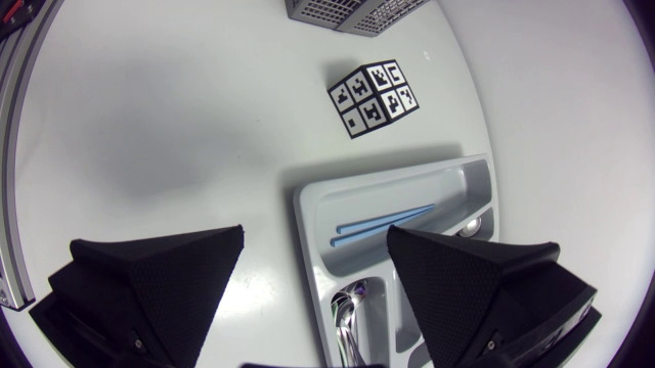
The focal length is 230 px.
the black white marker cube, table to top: 6.0 centimetres
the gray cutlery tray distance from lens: 36.4 centimetres
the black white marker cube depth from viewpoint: 19.6 centimetres
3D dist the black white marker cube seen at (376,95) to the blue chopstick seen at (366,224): 13.0 centimetres
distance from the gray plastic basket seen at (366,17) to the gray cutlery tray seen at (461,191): 32.6 centimetres
